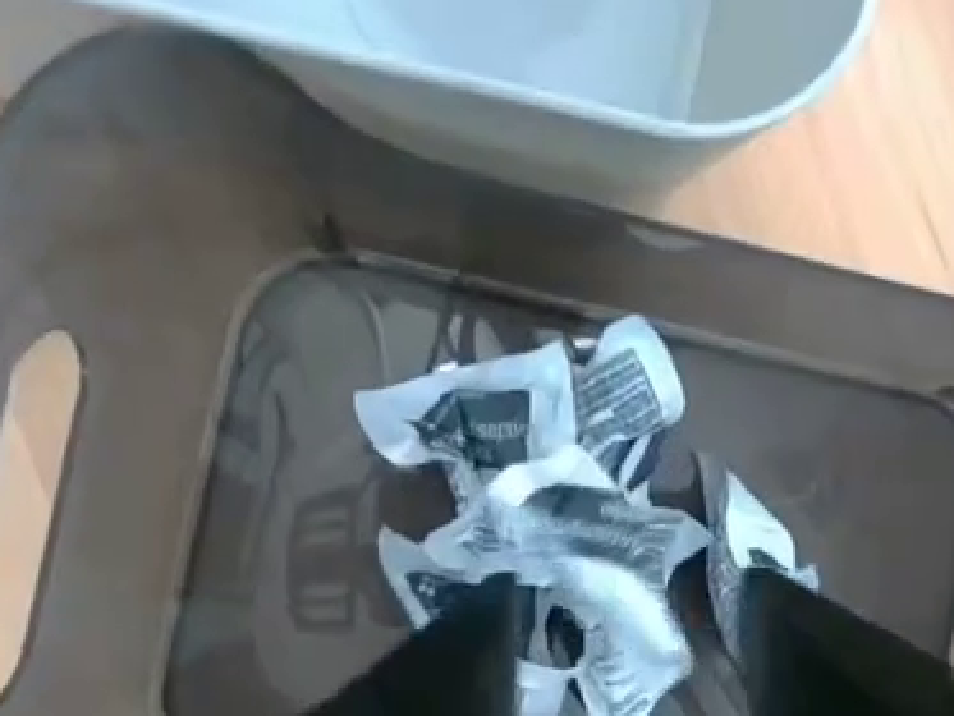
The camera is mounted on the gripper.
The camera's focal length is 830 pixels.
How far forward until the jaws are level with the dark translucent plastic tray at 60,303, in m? About 0.021 metres.
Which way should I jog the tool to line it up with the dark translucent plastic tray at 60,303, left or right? Looks like left.
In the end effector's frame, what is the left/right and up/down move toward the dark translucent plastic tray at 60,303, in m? It's 0.079 metres to the left and 0.035 metres up.
